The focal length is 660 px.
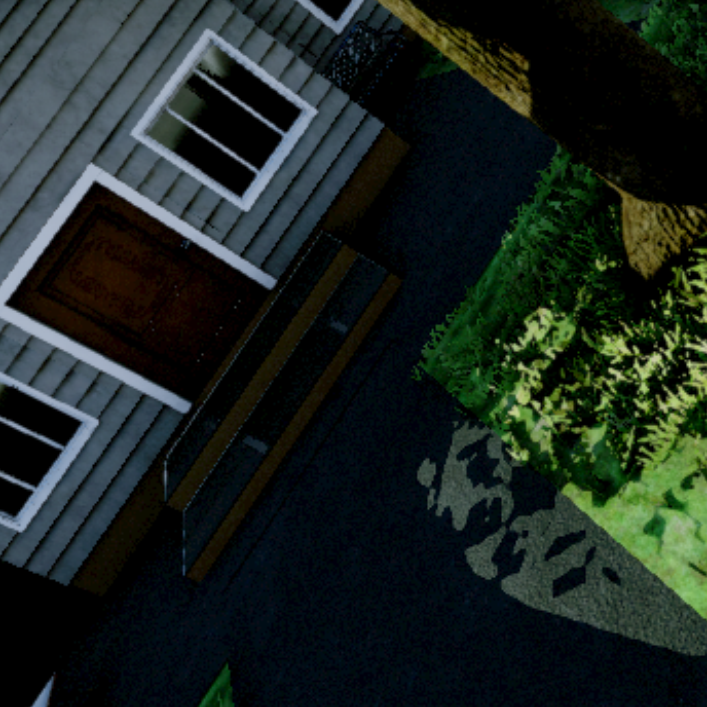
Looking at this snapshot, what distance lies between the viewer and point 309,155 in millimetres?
7028

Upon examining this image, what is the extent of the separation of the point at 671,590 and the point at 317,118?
230 inches

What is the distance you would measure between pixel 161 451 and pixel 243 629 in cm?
317

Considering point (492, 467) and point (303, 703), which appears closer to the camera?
point (492, 467)

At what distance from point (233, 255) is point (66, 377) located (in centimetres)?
206

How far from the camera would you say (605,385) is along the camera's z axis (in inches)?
120

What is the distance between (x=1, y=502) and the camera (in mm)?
7437

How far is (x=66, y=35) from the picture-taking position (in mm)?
6146

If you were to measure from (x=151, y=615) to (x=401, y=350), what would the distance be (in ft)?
11.5

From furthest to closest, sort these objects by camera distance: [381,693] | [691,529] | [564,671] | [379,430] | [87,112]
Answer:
[87,112], [379,430], [381,693], [564,671], [691,529]

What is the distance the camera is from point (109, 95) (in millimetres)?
6394

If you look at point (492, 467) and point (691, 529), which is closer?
point (691, 529)

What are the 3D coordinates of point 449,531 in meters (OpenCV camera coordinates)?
(0.51, 0.88, 3.58)

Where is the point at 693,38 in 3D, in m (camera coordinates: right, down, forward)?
(2.18, -2.01, 3.76)

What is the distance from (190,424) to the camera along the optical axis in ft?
24.9

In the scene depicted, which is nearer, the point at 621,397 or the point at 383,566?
the point at 621,397

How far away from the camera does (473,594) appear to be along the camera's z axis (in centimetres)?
322

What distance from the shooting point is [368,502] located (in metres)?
4.36

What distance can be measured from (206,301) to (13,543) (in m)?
3.11

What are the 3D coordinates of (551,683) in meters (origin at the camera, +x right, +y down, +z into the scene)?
(0.76, 1.21, 2.69)

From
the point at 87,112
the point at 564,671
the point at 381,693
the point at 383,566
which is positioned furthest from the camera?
the point at 87,112

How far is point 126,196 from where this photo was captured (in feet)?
22.0

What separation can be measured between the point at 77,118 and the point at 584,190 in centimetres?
499
